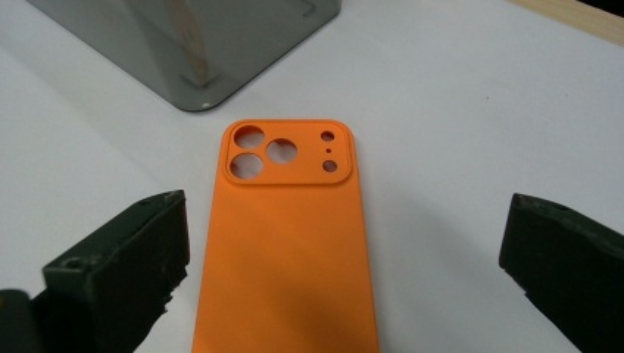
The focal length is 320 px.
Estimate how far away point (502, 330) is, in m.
0.14
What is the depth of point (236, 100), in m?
0.21
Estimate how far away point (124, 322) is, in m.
0.06
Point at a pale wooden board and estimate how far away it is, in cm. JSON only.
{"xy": [590, 21], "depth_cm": 29.5}
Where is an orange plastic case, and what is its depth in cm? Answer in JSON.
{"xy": [287, 294], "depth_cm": 13.8}
